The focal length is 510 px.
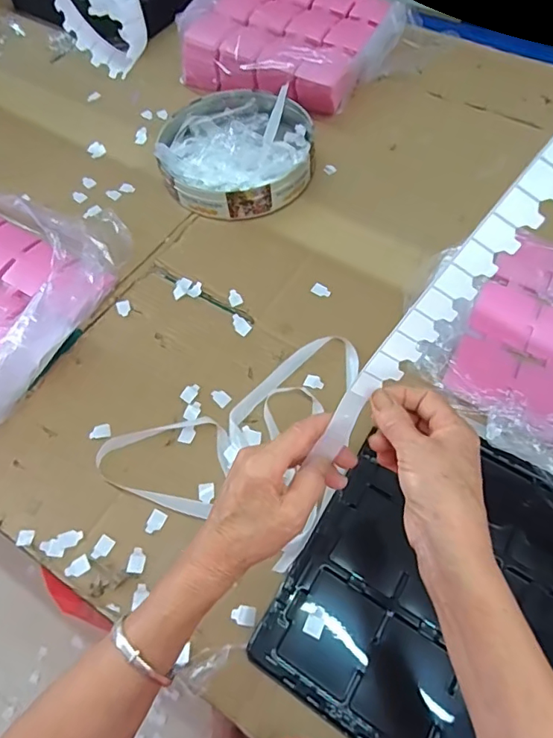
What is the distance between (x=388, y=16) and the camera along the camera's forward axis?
92.0 centimetres

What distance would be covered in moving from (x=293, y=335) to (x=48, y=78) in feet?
2.819

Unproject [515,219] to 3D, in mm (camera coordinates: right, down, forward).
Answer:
(154, -96, 322)

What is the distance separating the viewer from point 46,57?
3.624ft

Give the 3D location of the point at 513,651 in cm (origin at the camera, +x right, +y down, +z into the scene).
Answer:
(13.5, 16.0, 29.6)

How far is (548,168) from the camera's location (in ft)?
0.997

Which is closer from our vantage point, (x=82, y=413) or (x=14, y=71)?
(x=82, y=413)

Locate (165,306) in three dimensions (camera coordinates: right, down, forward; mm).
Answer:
(-166, -94, 755)

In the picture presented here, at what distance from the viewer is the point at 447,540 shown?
1.046ft

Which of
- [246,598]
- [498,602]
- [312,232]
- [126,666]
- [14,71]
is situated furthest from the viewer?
[14,71]

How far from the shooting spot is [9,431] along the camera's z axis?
662mm

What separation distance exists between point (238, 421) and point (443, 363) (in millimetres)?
276

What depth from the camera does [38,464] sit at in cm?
64.5

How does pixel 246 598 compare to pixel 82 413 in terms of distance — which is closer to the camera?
pixel 246 598

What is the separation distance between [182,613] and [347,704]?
0.810 ft

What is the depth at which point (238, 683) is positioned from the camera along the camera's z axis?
526 mm

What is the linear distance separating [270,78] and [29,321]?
0.637m

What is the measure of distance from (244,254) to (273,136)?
250 mm

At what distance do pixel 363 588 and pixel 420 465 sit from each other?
0.266 meters

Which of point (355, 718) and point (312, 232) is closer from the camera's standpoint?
point (355, 718)

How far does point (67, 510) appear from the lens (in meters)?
0.614

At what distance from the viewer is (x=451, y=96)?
947mm

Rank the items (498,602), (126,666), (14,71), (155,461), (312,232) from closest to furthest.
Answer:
(498,602) < (126,666) < (155,461) < (312,232) < (14,71)
